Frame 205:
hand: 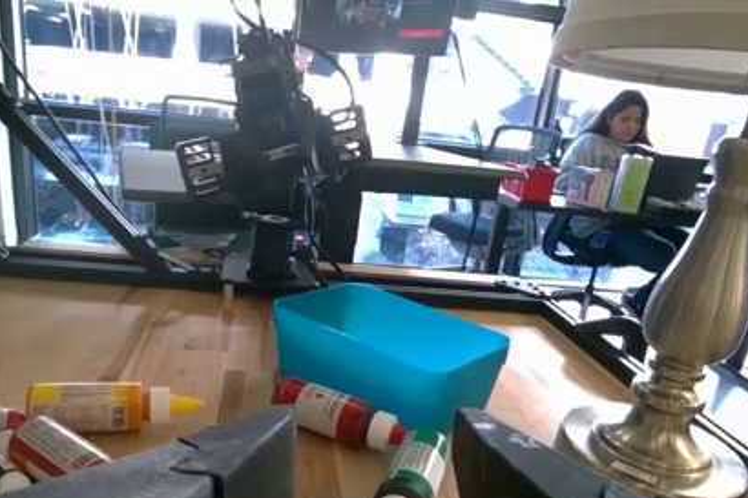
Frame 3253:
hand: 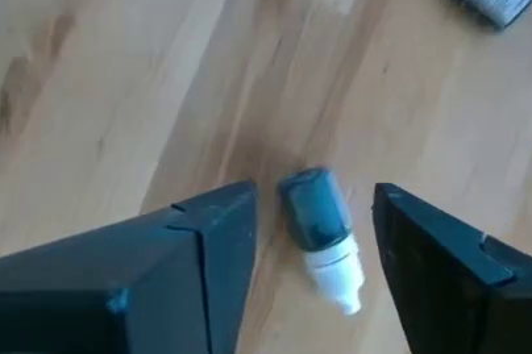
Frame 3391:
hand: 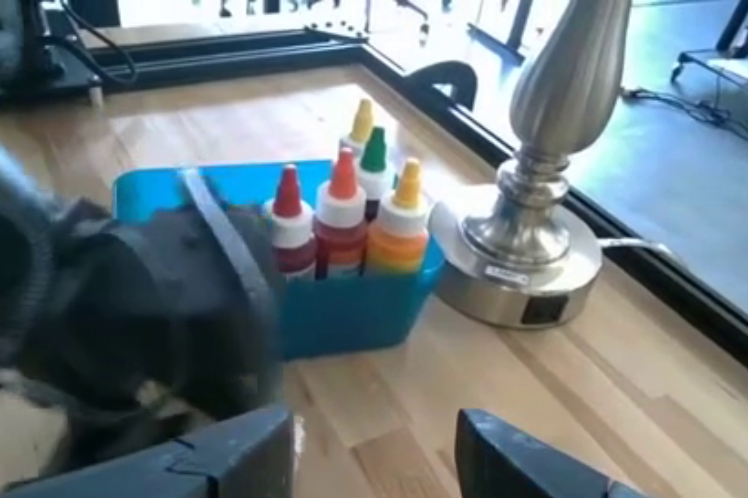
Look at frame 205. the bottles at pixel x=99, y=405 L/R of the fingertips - left
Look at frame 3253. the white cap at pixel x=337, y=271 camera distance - 14.0 cm
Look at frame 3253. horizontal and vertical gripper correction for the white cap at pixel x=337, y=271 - right 0.8 cm and down 3.8 cm
